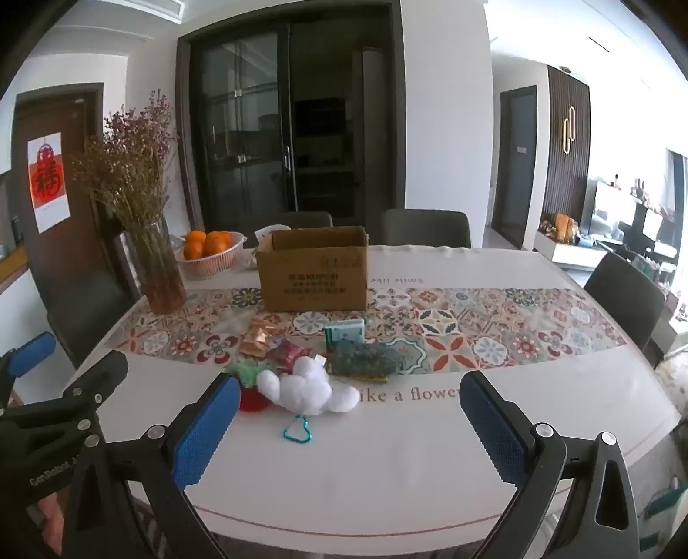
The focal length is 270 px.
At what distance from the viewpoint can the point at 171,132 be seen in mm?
1455

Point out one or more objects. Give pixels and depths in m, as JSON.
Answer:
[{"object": "teal clip", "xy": [298, 430], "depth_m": 0.343}, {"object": "white plush toy", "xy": [308, 386], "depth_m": 0.357}, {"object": "small teal box", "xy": [345, 334], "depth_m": 0.479}, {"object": "gold packet", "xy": [258, 336], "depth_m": 0.491}, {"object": "red packet", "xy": [286, 354], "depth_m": 0.453}, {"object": "open cardboard box", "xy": [314, 269], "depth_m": 0.556}]

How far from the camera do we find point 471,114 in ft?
4.426

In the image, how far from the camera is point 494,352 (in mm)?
459

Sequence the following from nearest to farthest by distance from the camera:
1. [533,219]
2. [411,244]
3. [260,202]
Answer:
[411,244] < [260,202] < [533,219]

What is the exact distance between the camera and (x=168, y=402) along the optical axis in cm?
37.1

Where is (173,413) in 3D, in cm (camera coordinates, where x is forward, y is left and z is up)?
(35.1, 29.6, -22.5)

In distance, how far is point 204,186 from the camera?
1.791m

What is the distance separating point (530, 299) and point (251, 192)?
1.830 m

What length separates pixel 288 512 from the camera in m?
0.230

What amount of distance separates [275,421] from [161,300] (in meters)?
0.489

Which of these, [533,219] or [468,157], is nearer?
[468,157]

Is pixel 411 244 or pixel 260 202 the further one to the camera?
pixel 260 202

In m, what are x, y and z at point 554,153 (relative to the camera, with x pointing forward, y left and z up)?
(1.959, -2.207, 1.388)

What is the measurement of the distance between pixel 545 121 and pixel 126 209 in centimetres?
338.3

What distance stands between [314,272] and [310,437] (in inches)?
13.00

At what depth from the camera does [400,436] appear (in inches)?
12.90

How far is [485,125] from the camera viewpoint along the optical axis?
1372 mm
